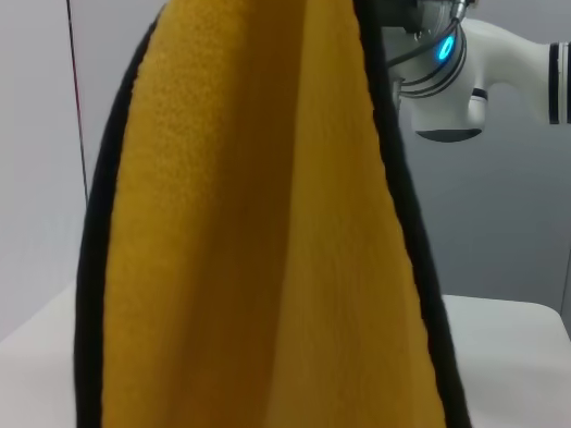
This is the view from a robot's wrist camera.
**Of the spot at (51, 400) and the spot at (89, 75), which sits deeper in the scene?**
the spot at (89, 75)

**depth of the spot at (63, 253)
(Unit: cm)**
~78.8 centimetres

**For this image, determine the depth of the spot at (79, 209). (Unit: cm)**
~81.3 centimetres

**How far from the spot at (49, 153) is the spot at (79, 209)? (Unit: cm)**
~9.7 centimetres

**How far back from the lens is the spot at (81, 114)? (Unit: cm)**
~78.2 centimetres

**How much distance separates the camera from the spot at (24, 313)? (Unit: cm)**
~72.4 centimetres

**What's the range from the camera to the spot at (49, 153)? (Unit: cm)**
~73.9 centimetres

